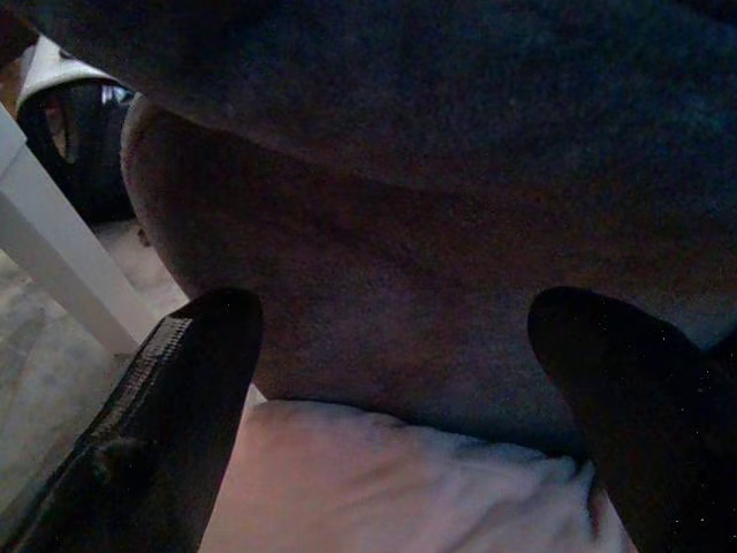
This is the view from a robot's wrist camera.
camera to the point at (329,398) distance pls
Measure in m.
0.226
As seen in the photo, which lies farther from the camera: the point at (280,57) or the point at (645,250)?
point at (645,250)
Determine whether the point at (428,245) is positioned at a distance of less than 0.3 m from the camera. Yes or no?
Yes
